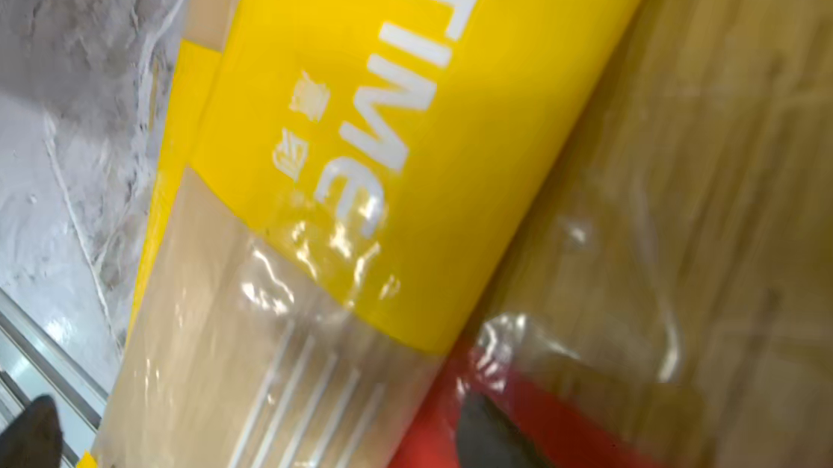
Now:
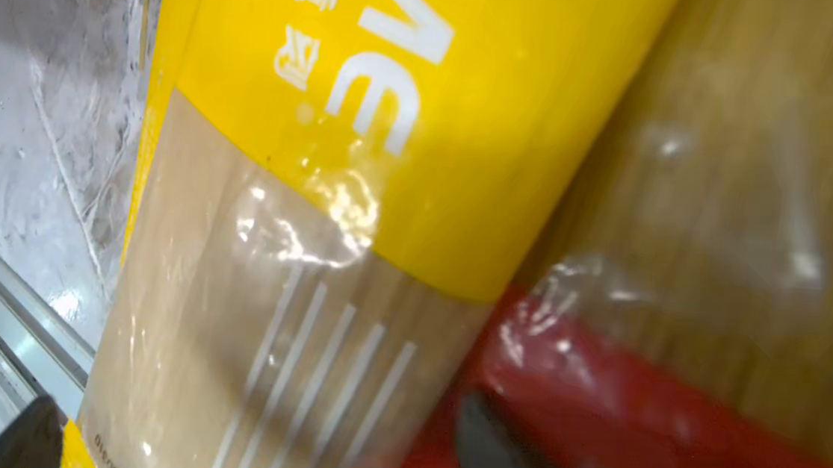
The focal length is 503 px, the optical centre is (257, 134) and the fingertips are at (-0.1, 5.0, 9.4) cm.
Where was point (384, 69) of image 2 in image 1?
[357, 172]
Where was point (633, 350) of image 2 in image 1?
[550, 391]
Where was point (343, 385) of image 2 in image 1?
[328, 419]
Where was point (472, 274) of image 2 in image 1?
[429, 329]
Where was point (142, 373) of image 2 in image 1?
[155, 409]
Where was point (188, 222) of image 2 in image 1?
[199, 279]
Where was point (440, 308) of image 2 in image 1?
[404, 357]
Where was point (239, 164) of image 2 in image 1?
[242, 235]
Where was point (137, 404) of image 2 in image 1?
[151, 436]
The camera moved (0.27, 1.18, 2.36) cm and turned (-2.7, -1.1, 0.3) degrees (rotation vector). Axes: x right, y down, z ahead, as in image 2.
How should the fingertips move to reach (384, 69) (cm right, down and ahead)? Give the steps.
In image 1: (357, 172)
Lens distortion: small, but non-square pixels can throw off triangulation
Depth by eye ≈ 7.9 cm
Right of the camera = (x − centre x) × depth / focal length = (384 − 257) × 7.9 / 503 = 2.0 cm
Down from the camera = (y − centre y) × depth / focal length = (69 − 134) × 7.9 / 503 = -1.0 cm
Offset = (right, down, depth) − fingertips = (2.0, -1.0, 7.9) − (-0.1, 5.0, 9.4) = (2.1, -6.0, -1.5) cm
Between the fingers? no
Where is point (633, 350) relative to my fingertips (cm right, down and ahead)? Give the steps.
In image 1: (550, 391)
Lens distortion: small
With the camera's turn undone = (550, 391) rotated by (2.7, 1.1, -0.3) degrees = (558, 363)
Shift in x = 558 − 633 = -75 px
Pixels from centre = 558 − 257 = 301 px
Depth = (focal length × move right − pixels from centre × move ahead) / shift = (503 × 0.27 − 301 × 2.36) / (-75) = (135.81 − 710.36) / (-75) = -574.55 / (-75) = 7.7 cm
Right of the camera ≈ 5.7 cm
Down from the camera ≈ 3.1 cm
Offset = (right, down, depth) − fingertips = (5.7, 3.1, 7.7) − (-0.1, 5.0, 9.4) = (5.8, -1.9, -1.7) cm
Between the fingers? no
